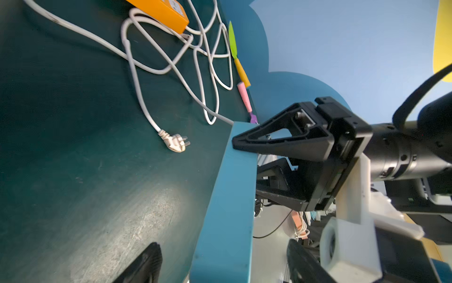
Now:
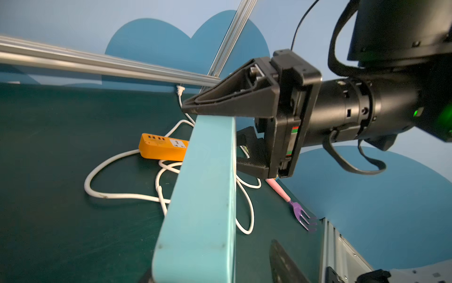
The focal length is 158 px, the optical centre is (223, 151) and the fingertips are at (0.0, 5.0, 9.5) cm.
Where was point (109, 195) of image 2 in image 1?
[61, 20]
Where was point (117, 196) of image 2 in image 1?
[72, 27]
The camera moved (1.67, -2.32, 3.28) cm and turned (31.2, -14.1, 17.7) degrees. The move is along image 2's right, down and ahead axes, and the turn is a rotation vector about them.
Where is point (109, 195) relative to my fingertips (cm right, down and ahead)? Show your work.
Same point in image 1: (61, 20)
Lens distortion: small, but non-square pixels can throw off triangulation
Estimated depth ≈ 24.9 cm
Right of the camera ≈ -17.9 cm
Down from the camera ≈ 6.3 cm
Offset = (right, down, depth) - fingertips = (-17.9, 6.3, 24.9) - (0.0, 5.0, 9.5) = (-17.9, 1.3, 15.4) cm
Is that point where the fingertips would close? no
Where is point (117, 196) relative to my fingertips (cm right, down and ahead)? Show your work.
Same point in image 1: (72, 27)
Lens distortion: small, but non-square pixels can throw off triangulation
Estimated depth ≈ 25.5 cm
Right of the camera ≈ -17.0 cm
Down from the camera ≈ 6.6 cm
Offset = (right, down, depth) - fingertips = (-17.0, 6.6, 25.5) - (0.0, 5.0, 9.5) = (-17.0, 1.6, 16.0) cm
Is that point where the fingertips would close? no
